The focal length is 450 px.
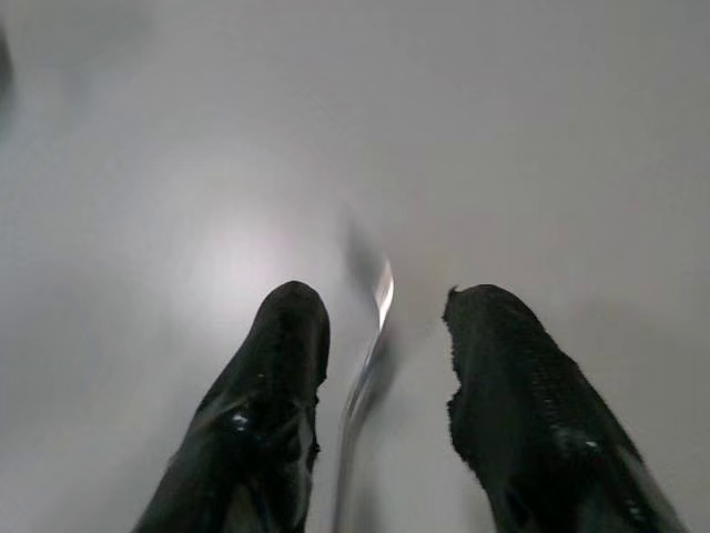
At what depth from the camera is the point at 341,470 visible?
0.146 m

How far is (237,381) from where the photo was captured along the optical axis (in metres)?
0.067

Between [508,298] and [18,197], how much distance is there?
0.689ft

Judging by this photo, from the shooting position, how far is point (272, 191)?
0.652 feet

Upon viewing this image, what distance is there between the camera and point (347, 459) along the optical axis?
148 millimetres

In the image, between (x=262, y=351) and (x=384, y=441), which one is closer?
(x=262, y=351)

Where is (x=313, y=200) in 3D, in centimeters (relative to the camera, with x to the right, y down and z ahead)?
(-1.8, -2.7, 19.7)

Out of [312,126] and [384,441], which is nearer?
[384,441]

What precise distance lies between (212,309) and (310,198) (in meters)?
0.063

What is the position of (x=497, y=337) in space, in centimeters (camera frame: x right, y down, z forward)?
(2.4, 1.2, 7.5)

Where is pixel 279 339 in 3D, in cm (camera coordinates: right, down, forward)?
(-1.2, 1.3, 7.5)

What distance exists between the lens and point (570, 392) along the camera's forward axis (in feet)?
0.206

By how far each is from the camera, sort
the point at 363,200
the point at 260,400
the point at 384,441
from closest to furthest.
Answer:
1. the point at 260,400
2. the point at 384,441
3. the point at 363,200

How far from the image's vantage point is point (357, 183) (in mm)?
202

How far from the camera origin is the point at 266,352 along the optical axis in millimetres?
72

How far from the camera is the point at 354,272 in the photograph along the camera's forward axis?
180 mm

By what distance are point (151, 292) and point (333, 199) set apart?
3.26 inches

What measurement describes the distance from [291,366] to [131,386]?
113 mm

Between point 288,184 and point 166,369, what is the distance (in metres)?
0.091

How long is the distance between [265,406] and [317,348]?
0.021 meters

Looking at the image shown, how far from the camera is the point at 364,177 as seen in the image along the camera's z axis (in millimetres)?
204

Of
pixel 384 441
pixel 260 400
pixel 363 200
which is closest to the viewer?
pixel 260 400

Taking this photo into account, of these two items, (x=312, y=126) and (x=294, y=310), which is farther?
(x=312, y=126)
